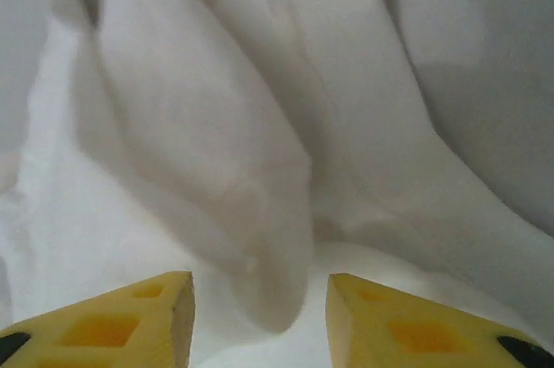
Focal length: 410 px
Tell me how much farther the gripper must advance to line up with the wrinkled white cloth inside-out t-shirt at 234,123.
about 34 mm
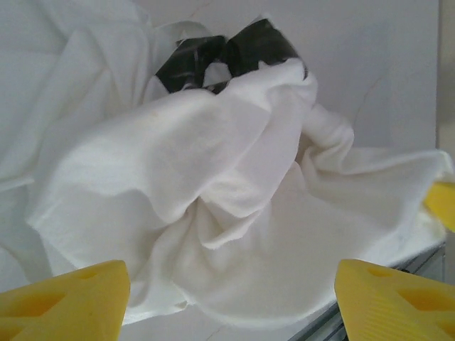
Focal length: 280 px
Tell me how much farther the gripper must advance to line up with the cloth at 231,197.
about 68 mm
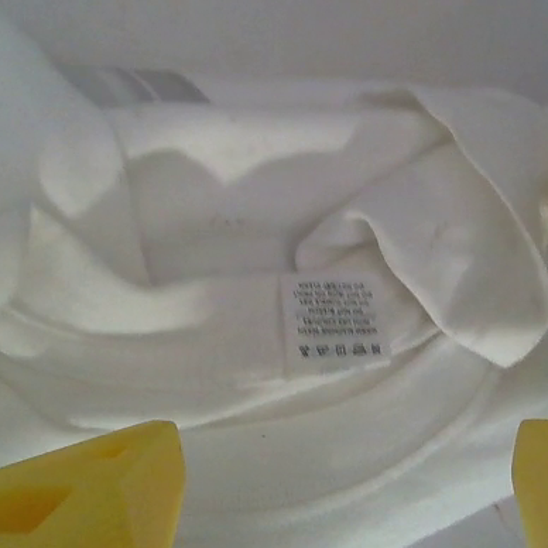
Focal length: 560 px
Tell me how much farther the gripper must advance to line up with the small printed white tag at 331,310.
about 58 mm
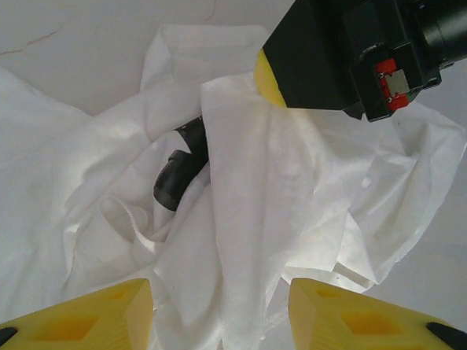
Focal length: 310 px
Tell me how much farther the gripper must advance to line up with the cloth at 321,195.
about 121 mm
